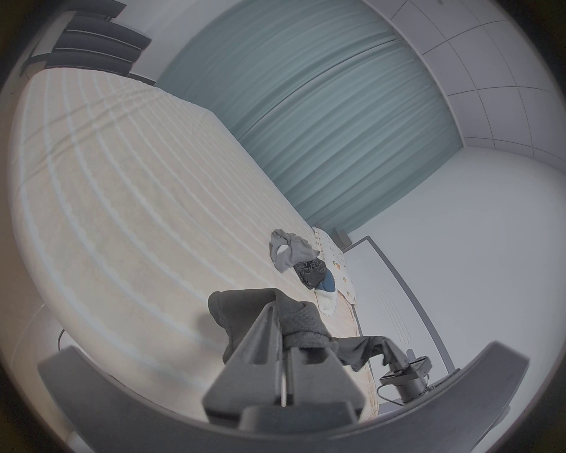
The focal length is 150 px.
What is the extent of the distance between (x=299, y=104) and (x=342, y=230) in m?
1.54

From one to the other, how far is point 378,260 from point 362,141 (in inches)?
48.22

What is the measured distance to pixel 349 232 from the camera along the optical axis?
188.8 centimetres

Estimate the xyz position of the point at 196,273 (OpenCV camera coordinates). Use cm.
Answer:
(-18.2, 9.9, 28.8)

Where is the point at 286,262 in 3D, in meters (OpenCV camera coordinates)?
(0.013, 0.135, 0.558)

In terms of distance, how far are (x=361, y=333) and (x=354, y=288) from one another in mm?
393

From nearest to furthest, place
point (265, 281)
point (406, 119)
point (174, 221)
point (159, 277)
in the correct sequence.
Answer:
point (159, 277), point (174, 221), point (265, 281), point (406, 119)

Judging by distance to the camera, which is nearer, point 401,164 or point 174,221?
point 174,221

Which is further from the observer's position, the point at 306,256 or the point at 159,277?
the point at 306,256

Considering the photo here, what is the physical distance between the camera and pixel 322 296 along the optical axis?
0.66 metres

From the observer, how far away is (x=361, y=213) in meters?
1.76

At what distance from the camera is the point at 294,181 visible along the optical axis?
5.347 feet

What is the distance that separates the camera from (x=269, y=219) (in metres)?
0.78

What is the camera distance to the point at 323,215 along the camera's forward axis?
1796mm

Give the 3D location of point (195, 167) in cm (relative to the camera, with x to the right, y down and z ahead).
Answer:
(-31.8, -21.7, 49.3)

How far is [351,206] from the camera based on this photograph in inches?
67.90

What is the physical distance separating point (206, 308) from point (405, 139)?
2.20 m

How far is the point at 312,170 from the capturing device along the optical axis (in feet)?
5.13

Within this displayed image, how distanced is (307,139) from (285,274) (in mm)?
1398

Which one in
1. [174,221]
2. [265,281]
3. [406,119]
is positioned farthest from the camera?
[406,119]

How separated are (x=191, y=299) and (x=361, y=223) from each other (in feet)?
6.48

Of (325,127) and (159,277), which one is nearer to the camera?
(159,277)

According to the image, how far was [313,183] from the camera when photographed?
1.63 meters
